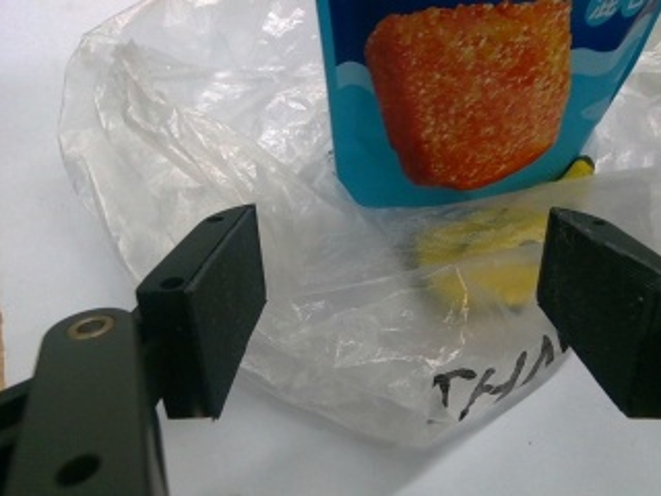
The 3D distance between the pouch at pixel (476, 94) and the plastic bag at pixel (275, 257) comes to 4.2 in.
The 3D distance between the surface at (403, 280) and the surface at (538, 426) comes to 3.2 in.
The 3D distance between the surface at (614, 428) and the surface at (564, 193) comes to 4.2 in.
